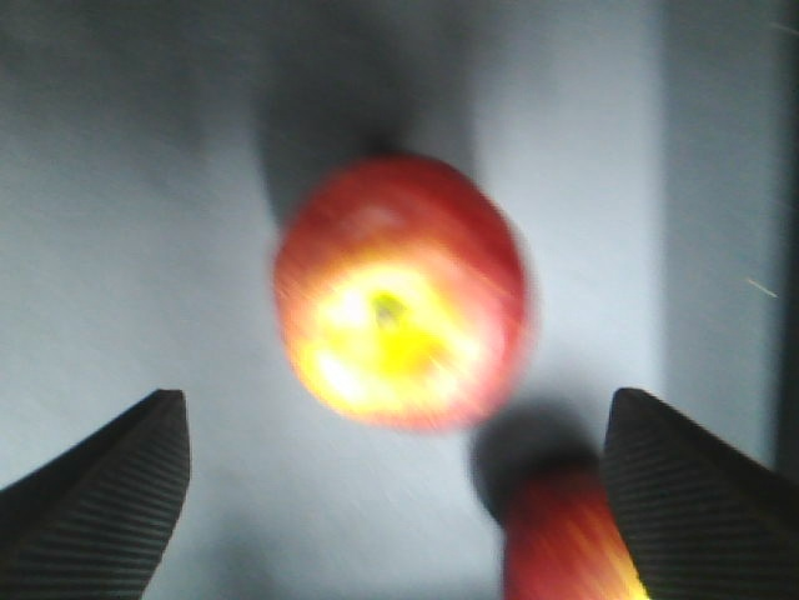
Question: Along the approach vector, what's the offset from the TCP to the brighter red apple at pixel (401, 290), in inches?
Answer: 1.3

